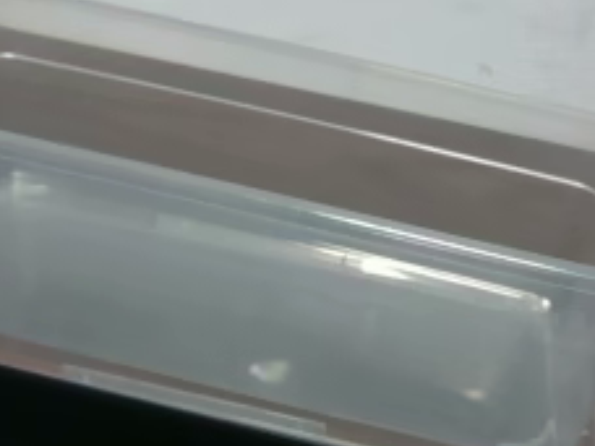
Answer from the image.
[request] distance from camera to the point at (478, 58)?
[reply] 58.6 centimeters
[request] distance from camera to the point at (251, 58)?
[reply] 39.3 centimeters
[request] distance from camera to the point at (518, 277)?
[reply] 27.4 centimeters
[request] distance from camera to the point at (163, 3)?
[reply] 61.0 centimeters
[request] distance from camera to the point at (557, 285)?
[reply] 27.1 centimeters
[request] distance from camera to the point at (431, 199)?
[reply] 39.8 centimeters
